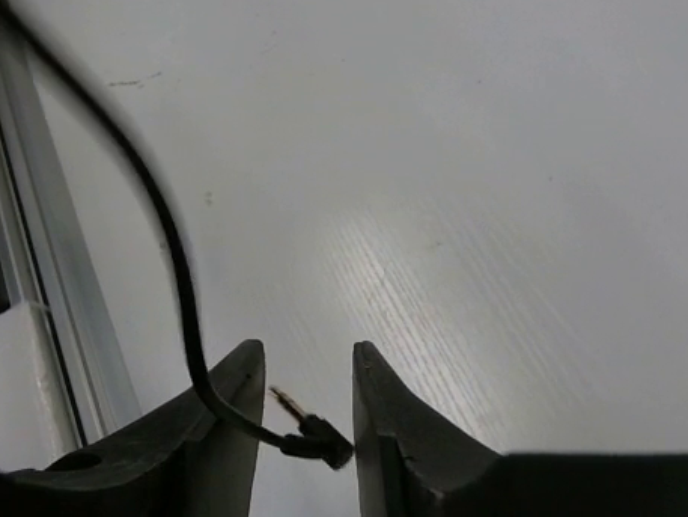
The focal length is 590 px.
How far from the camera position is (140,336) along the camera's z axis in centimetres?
33.5

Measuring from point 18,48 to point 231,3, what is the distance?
179mm

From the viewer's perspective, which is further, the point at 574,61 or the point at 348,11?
the point at 348,11

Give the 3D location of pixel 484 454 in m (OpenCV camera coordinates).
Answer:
(0.019, 0.026, 0.079)

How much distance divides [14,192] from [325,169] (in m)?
0.222

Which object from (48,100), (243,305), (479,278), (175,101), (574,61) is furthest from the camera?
(48,100)

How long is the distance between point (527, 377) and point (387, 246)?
100mm

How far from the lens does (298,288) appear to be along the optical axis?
0.327 meters

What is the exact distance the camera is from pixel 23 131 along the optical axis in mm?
424

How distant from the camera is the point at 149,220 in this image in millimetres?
366

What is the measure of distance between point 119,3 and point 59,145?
0.130 metres

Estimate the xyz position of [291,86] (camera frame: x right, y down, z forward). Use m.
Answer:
(-0.035, -0.112, 0.388)

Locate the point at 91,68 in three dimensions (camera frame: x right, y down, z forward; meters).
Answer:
(-0.187, -0.140, 0.434)

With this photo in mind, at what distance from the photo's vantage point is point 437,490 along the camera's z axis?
1.56 inches

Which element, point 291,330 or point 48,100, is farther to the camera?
point 48,100

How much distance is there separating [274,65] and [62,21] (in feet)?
0.642

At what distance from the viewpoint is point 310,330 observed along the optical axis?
316 millimetres

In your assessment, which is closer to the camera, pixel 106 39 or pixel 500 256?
pixel 500 256

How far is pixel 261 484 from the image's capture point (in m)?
0.287

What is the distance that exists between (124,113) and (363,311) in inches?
8.96

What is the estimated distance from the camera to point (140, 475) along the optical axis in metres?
0.064

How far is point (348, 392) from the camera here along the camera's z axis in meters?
0.298

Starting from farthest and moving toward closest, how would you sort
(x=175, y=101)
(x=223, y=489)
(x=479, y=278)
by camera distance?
1. (x=175, y=101)
2. (x=479, y=278)
3. (x=223, y=489)
